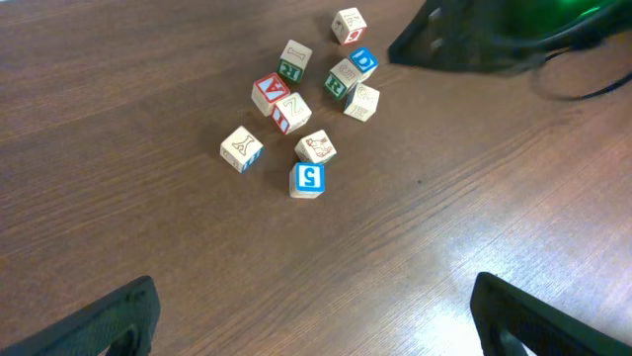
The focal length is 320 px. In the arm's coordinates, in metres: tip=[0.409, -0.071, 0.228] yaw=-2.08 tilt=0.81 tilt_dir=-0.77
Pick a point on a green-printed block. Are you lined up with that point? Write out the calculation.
Green-printed block: at (288, 69)
Going straight down, the gripper lands at: (251, 285)
Gap right in the image ≈ 0.024 m
Gap up in the image ≈ 0.239 m
Image right, in the arm's axes = (cos(yaw), sin(yaw)) = (cos(-2.08), sin(-2.08)) = (-0.487, -0.873)
Image up, in the arm's axes = (-sin(yaw), cos(yaw)) = (0.873, -0.487)
Move = gap right × image right + gap up × image up = 0.024 × (-0.487, -0.873) + 0.239 × (0.873, -0.487) = (0.197, -0.137) m
New position = tip + move = (0.409, -0.071) + (0.197, -0.137) = (0.606, -0.208) m
Length of the move = √(0.197² + (-0.137)²) = 0.240 m
Lined up (within 0.02 m)? 0.240 ≥ 0.02, so no
